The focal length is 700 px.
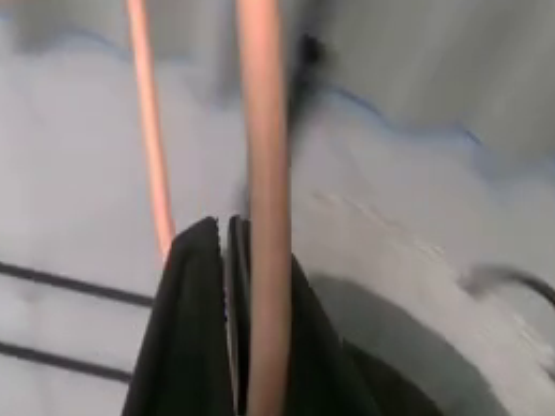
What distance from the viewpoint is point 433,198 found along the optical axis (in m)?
1.477

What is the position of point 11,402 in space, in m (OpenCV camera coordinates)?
(-0.442, 0.322, 1.080)

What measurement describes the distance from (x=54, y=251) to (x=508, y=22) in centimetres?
89.5

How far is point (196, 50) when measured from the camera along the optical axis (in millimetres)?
1460

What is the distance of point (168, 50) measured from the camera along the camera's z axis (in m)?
1.480

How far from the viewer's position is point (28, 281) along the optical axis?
1.193m

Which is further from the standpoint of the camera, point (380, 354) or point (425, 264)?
point (380, 354)

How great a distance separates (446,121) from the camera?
1.511 metres

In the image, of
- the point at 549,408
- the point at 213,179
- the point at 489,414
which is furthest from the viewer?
the point at 213,179

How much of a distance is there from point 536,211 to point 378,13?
1.754 feet

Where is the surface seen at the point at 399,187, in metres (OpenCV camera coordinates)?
(0.239, -0.039, 1.473)

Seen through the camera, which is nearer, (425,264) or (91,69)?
(425,264)

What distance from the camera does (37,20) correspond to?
1.416m

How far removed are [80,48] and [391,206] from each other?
0.743m

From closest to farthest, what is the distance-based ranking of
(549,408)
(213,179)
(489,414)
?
(549,408) < (489,414) < (213,179)

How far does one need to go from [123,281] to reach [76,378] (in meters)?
0.199

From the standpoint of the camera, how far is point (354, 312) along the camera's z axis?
1.020 meters

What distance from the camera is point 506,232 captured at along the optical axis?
1470 millimetres

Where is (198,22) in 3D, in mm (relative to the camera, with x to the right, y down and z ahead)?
(-164, -368, 1401)

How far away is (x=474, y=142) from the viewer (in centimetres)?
155.9

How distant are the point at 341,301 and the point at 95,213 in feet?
1.772

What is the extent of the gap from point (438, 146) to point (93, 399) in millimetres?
891
